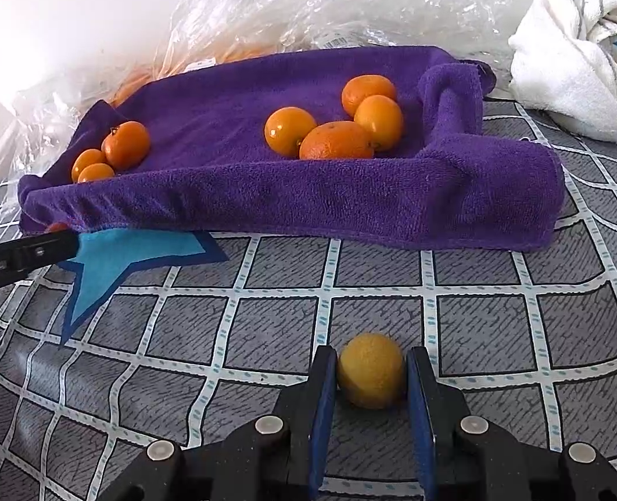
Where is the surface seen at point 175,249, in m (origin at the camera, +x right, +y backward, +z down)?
(-0.076, -0.194, -0.001)

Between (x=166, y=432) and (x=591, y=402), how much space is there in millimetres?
158

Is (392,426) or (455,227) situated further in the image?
(455,227)

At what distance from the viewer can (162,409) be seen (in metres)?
0.126

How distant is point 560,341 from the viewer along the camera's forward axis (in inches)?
4.21

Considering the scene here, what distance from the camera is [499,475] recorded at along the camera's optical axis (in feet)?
0.173

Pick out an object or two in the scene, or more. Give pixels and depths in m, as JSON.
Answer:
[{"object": "small yellow fruit", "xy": [370, 368], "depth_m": 0.105}]

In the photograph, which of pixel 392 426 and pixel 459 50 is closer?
pixel 392 426

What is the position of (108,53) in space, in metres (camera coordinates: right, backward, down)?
(-0.354, -0.472, -0.329)

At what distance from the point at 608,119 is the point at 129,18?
622mm

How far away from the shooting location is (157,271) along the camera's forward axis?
186 millimetres

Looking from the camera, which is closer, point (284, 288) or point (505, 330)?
point (505, 330)

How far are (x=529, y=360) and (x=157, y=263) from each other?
0.187 metres

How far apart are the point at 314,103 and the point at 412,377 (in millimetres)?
248

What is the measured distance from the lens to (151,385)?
136 millimetres

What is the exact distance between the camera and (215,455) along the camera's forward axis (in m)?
0.074

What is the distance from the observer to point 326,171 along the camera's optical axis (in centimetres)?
15.5

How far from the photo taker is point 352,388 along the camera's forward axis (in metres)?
0.106
